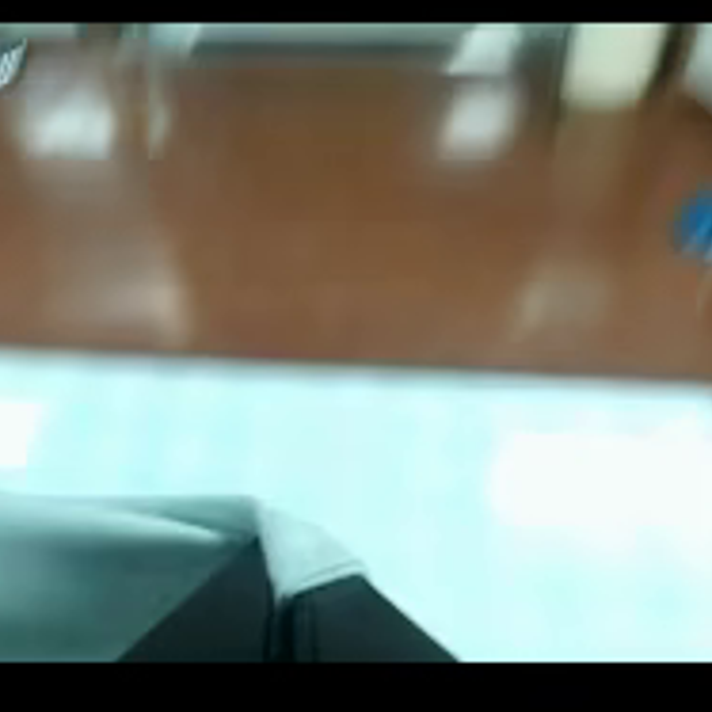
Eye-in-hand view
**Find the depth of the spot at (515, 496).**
79.8 cm

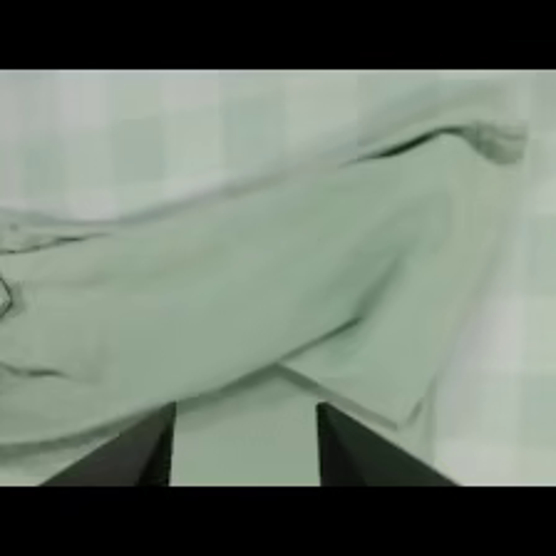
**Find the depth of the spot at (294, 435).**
34.8 cm

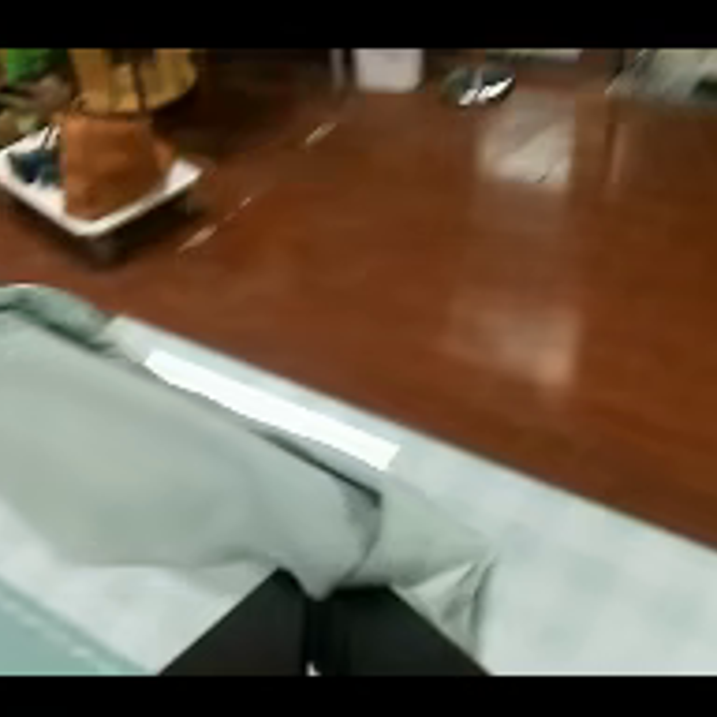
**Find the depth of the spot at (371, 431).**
93.8 cm

